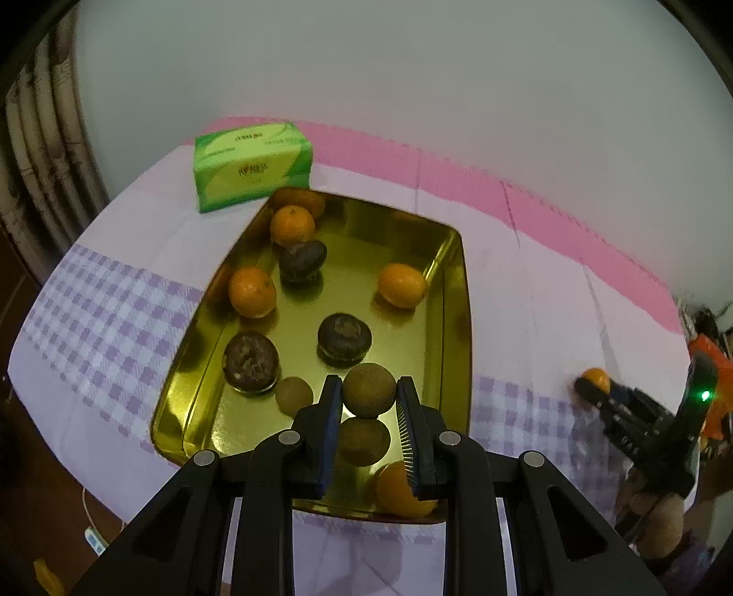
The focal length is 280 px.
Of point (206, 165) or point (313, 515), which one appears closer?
point (313, 515)

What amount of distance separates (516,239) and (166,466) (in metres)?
0.456

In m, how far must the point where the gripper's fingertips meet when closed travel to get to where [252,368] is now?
0.081

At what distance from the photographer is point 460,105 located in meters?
0.351

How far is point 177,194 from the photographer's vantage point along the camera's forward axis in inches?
10.75

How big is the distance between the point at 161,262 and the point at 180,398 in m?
0.153

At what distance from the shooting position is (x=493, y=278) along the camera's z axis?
289 millimetres

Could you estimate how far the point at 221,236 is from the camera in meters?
0.247

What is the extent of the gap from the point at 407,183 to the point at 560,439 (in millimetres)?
361

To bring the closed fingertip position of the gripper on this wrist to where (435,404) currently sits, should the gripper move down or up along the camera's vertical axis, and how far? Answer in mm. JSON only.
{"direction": "down", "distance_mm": 36}

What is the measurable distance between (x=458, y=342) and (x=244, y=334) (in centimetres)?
15.0

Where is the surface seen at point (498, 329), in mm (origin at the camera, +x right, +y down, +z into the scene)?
(126, 19, 252)

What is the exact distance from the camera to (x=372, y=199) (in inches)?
12.75

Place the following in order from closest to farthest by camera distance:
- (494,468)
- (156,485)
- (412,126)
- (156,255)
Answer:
(494,468) → (156,485) → (156,255) → (412,126)

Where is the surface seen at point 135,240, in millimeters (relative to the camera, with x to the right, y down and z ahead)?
(-256, -77, 225)

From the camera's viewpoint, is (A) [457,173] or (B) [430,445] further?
(A) [457,173]

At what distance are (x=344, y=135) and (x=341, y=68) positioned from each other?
0.411ft

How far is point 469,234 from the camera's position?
32.5 centimetres

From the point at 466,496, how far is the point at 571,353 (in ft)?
0.957

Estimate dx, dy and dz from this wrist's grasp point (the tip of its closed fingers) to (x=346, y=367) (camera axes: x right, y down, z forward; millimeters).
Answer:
(-16, 8, 74)

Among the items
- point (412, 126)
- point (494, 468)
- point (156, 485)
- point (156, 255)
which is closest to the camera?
point (494, 468)

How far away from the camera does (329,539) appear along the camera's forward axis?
135mm

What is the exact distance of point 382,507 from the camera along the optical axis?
5.98 inches

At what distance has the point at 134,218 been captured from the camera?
24.1cm

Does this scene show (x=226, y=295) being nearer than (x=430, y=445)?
No

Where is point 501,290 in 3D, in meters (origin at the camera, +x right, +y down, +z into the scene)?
(0.146, -0.021, 0.282)

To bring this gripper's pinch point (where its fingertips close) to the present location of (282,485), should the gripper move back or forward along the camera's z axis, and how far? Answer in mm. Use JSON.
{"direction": "back", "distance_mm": 73}
